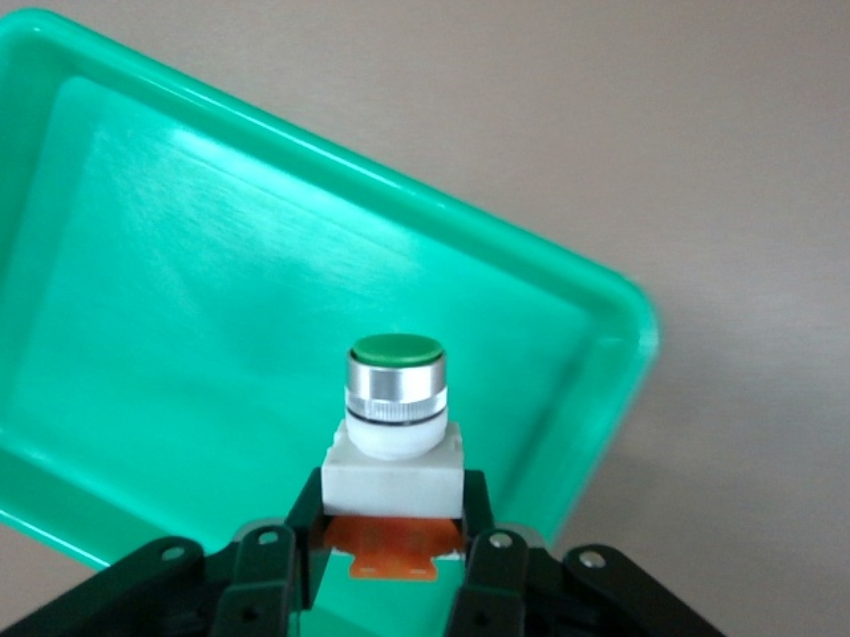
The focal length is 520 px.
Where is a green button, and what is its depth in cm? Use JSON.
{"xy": [381, 351], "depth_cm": 13.3}
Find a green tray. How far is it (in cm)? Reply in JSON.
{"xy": [202, 252], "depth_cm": 26.4}
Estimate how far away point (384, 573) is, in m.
0.136
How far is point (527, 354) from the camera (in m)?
0.255
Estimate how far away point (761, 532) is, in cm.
26.0
